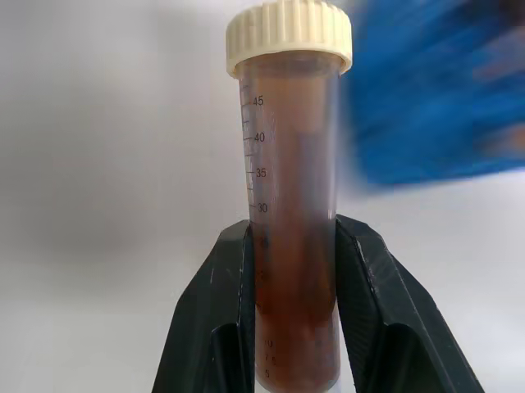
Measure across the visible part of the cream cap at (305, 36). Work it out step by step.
Physical span ≈ 3.0 cm
Endpoints: (226, 40), (351, 35)
Span in the image = √((351 - 226)² + (40 - 35)²) = 125 px
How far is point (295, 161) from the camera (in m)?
0.077
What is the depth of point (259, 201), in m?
0.082
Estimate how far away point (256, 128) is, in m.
0.079
